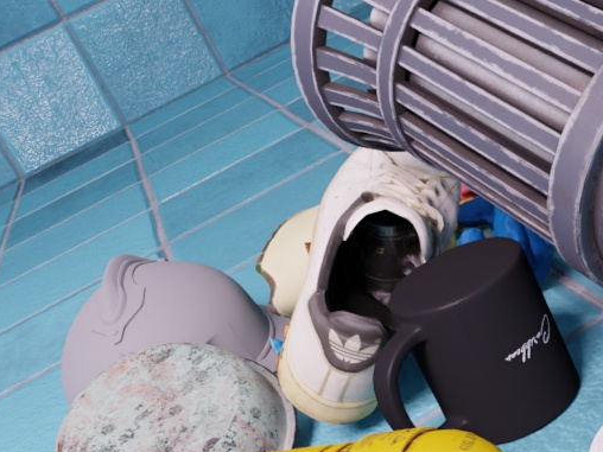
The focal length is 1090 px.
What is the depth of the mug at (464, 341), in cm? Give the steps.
Edges: (373, 376), (580, 376)
Real size: about 11.1 cm
Size in pixels = 580 - 373 = 207 px
Distance from the camera = focal length * real size / size in pixels = 1090 * 11.1 / 207 = 58.4 cm
